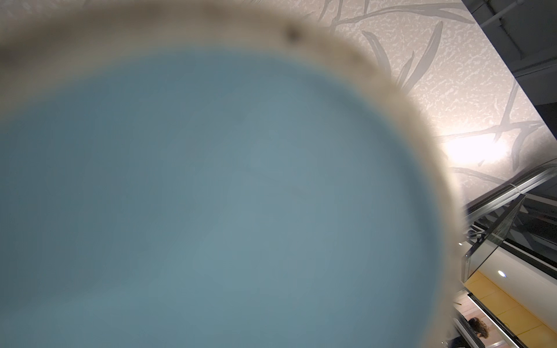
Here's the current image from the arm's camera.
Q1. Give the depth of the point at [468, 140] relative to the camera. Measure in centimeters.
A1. From the lens, the point at [468, 140] is about 66.4 centimeters away.

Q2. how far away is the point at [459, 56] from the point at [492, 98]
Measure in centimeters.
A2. The point at [492, 98] and the point at [459, 56] sit about 16.5 centimeters from each other.

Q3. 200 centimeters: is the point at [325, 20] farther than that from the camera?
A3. No

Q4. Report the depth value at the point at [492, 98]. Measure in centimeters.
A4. The point at [492, 98] is at a depth of 63.3 centimeters.

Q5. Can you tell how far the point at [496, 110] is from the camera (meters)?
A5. From the lens, the point at [496, 110] is about 0.636 meters away.

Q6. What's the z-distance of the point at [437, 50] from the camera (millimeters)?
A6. From where the picture was taken, the point at [437, 50] is about 642 millimeters away.

